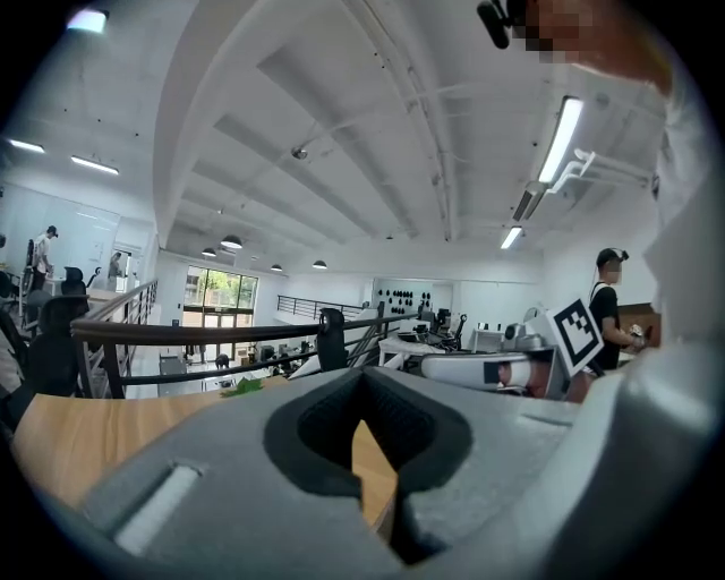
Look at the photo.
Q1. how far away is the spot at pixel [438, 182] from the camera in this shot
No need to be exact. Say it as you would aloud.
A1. two hundred fifty-four centimetres

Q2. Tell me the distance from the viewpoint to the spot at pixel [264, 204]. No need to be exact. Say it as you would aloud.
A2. three hundred ninety centimetres

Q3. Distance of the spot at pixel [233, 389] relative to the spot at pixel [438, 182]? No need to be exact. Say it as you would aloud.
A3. three hundred forty-nine centimetres

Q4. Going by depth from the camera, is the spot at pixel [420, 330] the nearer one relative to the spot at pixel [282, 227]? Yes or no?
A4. yes

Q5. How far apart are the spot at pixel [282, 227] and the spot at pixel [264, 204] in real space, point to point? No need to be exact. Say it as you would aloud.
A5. one hundred sixty-two centimetres

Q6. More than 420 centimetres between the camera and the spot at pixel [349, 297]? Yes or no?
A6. yes

